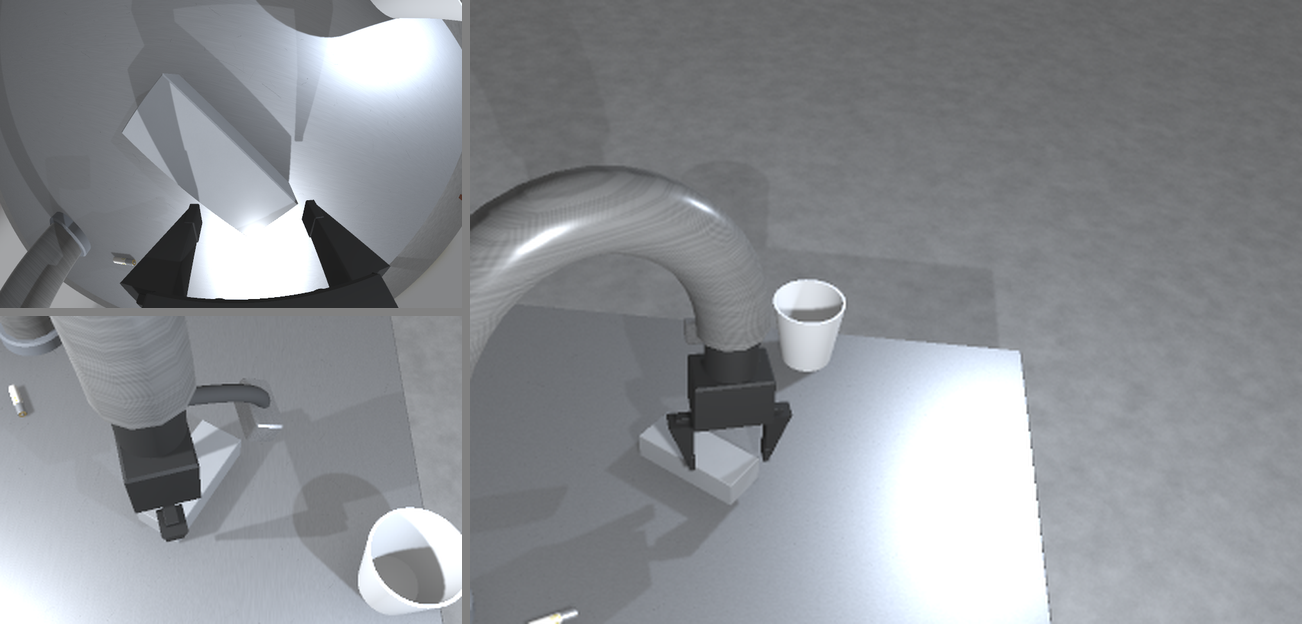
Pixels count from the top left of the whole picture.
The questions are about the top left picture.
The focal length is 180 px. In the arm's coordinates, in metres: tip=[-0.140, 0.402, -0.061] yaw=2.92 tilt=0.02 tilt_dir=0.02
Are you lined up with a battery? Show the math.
Battery: pixel (124, 261)
Spot straight below the gripper: (252, 209)
Error right in the picture: about -0.186 m
Error up in the picture: about -0.139 m
Picture right, in the arm's axes = (cos(yaw), sin(yaw)) = (cos(2.92), sin(2.92)) = (-0.976, 0.220)
Picture up, in the arm's axes = (-sin(yaw), cos(yaw)) = (-0.220, -0.976)
Move = error right * picture right + error up * picture up = -0.186 * (-0.976, 0.220) + (-0.139) * (-0.220, -0.976) = (0.212, 0.095) m
Target = tip + move = (-0.140, 0.402) + (0.212, 0.095) = (0.072, 0.497) m
Length of the move = sqrt(0.212^2 + 0.095^2) = 0.232 m
Lined up (within 0.02 m)? 0.232 >= 0.02, so no
